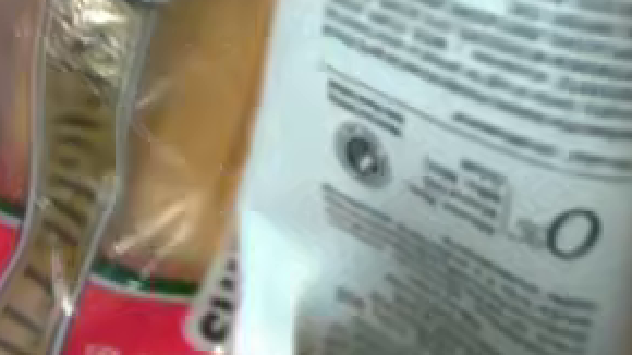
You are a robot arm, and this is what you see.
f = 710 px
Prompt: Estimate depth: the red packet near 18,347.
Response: That's 5.7 inches.

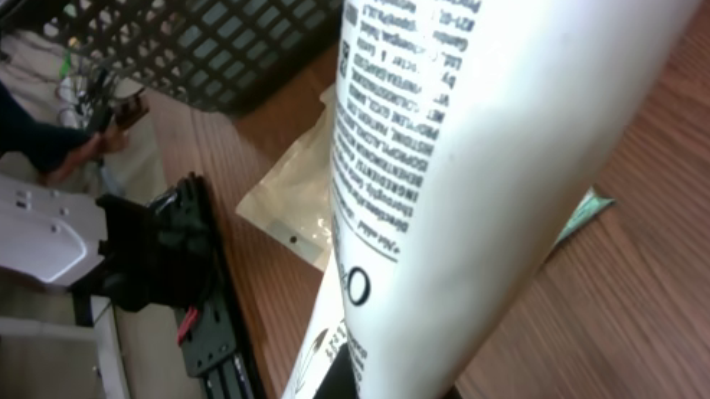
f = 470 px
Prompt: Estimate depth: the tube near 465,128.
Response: That's 2.2 inches.

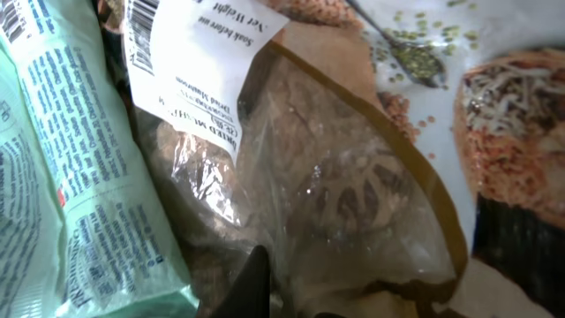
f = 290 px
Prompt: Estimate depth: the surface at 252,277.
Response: That's 2.8 inches.

